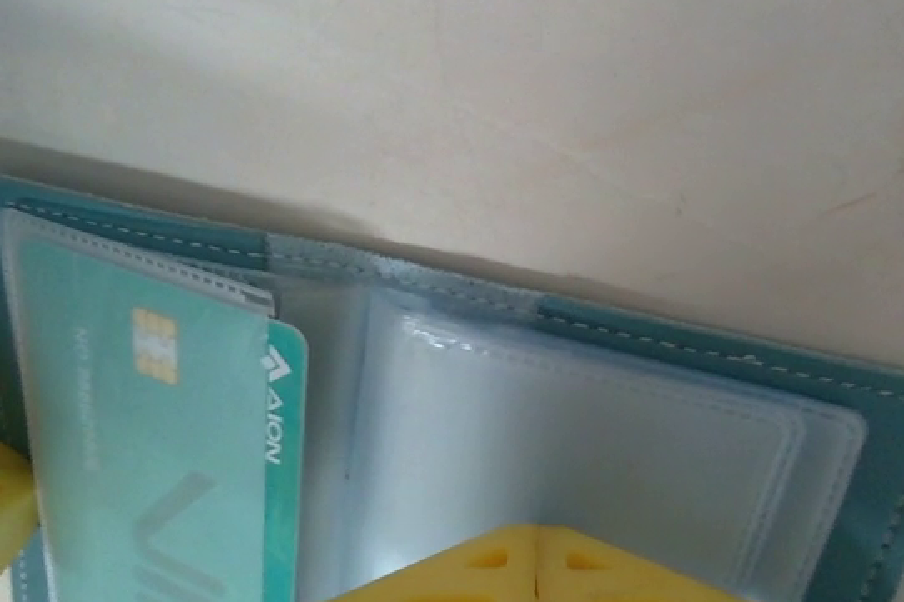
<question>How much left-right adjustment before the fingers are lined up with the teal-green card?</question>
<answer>Left by 5.7 cm.</answer>
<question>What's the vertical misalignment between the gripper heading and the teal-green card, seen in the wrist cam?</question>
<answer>Up by 2.1 cm.</answer>
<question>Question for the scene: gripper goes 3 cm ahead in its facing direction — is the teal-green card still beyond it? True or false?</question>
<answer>False.</answer>
